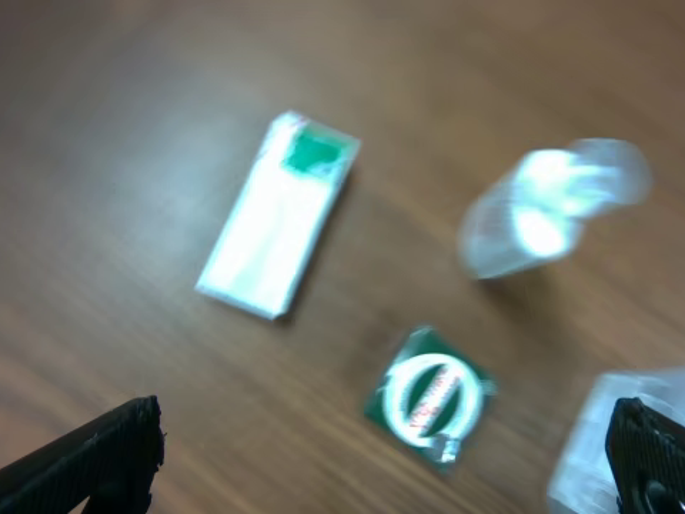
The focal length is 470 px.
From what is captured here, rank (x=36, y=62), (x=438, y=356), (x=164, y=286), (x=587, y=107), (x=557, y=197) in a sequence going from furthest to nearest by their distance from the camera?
(x=587, y=107) → (x=36, y=62) → (x=164, y=286) → (x=438, y=356) → (x=557, y=197)

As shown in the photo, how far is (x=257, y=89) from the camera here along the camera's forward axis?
33.3cm

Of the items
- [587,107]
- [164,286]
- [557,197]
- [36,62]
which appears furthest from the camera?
[587,107]

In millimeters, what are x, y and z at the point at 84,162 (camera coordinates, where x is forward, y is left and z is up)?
(313, 164, 61)

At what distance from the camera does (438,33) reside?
1.169 feet

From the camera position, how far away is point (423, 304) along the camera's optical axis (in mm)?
313

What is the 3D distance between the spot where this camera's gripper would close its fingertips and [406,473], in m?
0.225

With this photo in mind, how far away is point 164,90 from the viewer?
0.327 metres

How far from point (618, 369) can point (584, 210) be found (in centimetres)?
16.6

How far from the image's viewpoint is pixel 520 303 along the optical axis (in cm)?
32.0

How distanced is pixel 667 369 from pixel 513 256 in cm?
18.1

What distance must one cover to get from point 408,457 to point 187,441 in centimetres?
13.6

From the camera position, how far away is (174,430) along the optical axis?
0.286 m

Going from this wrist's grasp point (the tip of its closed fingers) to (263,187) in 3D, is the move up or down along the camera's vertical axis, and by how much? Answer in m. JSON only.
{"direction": "up", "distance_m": 0.077}

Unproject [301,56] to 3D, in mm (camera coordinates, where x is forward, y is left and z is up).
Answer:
(341, 29, 146)

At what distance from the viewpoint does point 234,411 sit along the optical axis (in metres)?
0.291

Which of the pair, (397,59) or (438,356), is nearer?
(438,356)

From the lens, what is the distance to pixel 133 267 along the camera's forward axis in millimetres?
302

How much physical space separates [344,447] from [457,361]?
8.9 centimetres

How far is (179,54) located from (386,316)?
0.231 meters

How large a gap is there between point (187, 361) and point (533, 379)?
0.228 meters

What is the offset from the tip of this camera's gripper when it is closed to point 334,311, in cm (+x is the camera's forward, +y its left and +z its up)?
(21.3, 1.3, -0.2)

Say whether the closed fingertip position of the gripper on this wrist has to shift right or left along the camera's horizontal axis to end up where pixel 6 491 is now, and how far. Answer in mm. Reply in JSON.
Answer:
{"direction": "left", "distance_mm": 52}

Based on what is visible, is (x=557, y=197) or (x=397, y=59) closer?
(x=557, y=197)

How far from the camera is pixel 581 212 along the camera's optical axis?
217 millimetres

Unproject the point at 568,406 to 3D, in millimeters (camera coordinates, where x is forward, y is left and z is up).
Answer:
(309, -158, -105)
